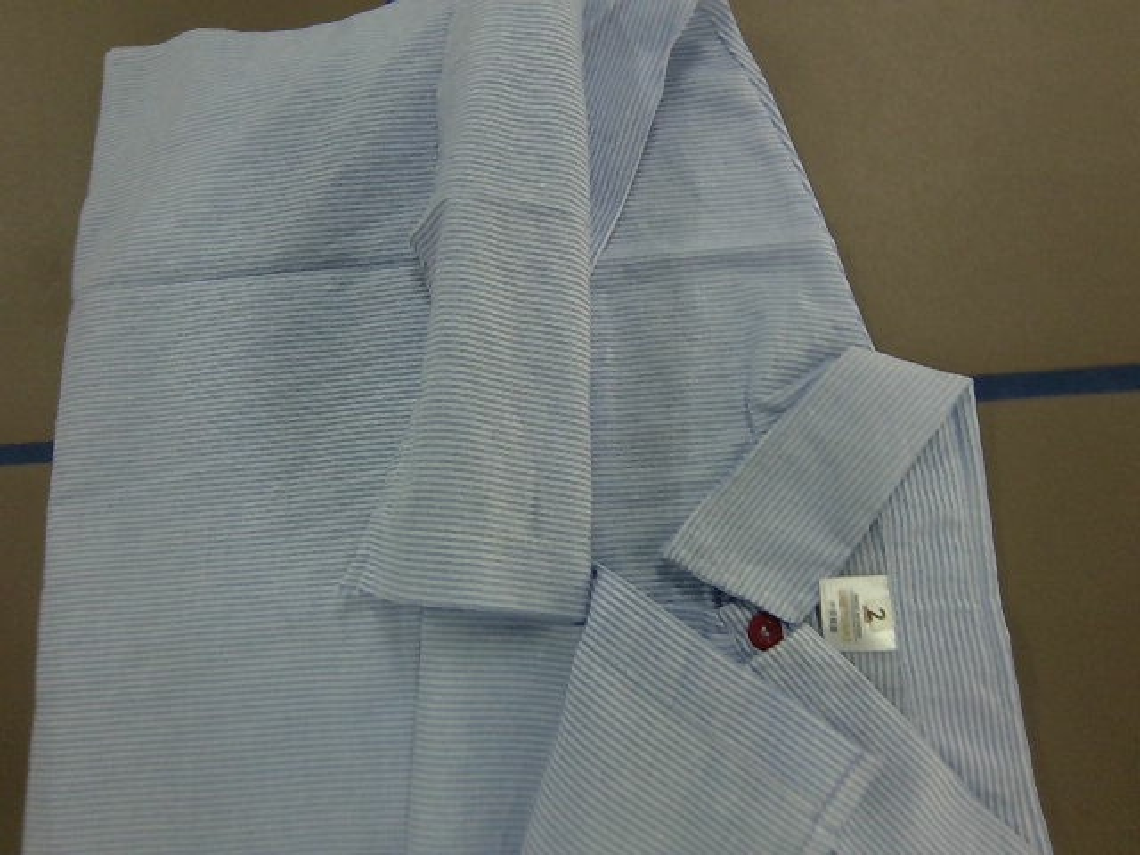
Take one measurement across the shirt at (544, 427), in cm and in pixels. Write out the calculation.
Physical size: about 38.1 cm
Edges: (57, 427), (975, 427)
Size in the image = 975 - 57 = 918 px
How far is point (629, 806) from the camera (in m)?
0.265
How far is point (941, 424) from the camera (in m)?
0.293
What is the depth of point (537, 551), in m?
0.297
